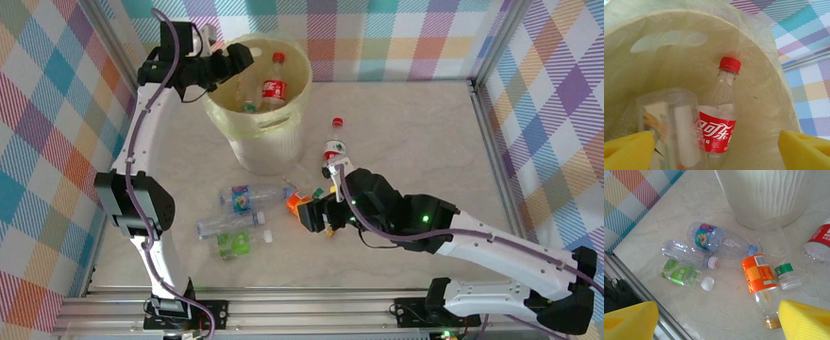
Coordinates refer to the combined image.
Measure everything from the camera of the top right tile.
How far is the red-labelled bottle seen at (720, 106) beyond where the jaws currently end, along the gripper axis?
~8.7 cm.
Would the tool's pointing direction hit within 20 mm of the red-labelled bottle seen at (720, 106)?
No.
